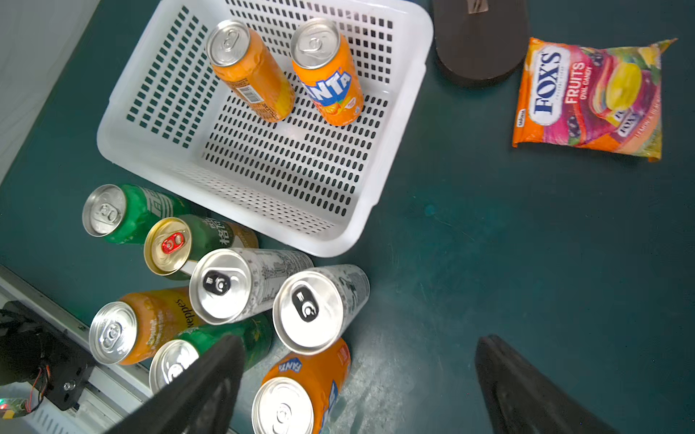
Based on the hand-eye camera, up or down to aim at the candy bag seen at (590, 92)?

up

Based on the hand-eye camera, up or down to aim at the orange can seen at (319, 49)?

up

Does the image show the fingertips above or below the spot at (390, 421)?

above

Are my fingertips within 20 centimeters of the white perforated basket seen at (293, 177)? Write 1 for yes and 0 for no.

0

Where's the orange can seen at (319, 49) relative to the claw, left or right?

left

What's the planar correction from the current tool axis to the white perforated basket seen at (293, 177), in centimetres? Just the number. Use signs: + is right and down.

[-9.3, 2.9]

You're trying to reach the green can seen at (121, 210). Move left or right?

left

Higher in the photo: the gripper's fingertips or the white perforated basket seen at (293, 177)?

the white perforated basket seen at (293, 177)

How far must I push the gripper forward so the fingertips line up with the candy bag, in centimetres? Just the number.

25.6

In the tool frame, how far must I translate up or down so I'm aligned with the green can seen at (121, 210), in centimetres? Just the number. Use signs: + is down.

2.8

